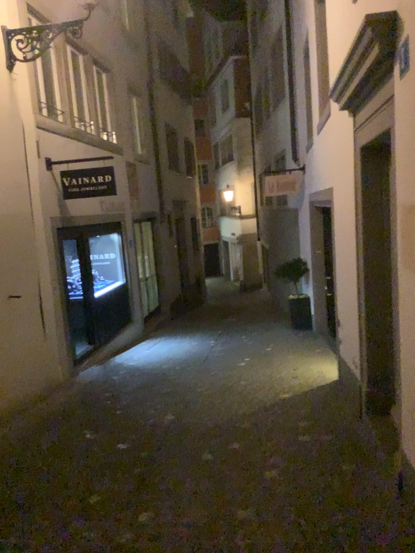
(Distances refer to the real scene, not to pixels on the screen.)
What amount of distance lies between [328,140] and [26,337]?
12.1ft

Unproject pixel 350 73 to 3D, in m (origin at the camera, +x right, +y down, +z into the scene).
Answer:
(0.94, -1.28, 2.96)

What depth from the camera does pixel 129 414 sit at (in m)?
4.56

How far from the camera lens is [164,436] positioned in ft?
13.2

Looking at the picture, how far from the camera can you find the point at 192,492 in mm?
3037

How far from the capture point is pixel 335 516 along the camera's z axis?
8.69ft

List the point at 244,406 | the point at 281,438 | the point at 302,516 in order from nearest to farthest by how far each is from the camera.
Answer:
1. the point at 302,516
2. the point at 281,438
3. the point at 244,406

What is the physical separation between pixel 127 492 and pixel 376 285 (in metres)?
2.53

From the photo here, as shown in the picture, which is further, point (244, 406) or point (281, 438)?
point (244, 406)

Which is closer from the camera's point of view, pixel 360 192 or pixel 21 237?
pixel 360 192

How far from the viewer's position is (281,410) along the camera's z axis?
450cm

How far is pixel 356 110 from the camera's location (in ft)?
10.4

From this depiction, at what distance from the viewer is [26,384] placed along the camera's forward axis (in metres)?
4.73

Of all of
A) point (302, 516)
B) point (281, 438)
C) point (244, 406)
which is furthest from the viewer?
point (244, 406)

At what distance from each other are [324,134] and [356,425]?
9.05 ft

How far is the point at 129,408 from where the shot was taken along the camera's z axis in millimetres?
4746

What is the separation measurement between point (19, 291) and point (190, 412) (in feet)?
7.11

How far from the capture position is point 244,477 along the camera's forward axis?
3.19m

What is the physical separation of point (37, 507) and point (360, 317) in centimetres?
292

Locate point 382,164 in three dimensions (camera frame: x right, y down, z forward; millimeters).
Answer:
(1400, -846, 3617)

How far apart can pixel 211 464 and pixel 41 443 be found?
1.52m

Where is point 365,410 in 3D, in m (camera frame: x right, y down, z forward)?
(1.45, 1.28, 4.14)

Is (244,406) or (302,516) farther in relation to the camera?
(244,406)
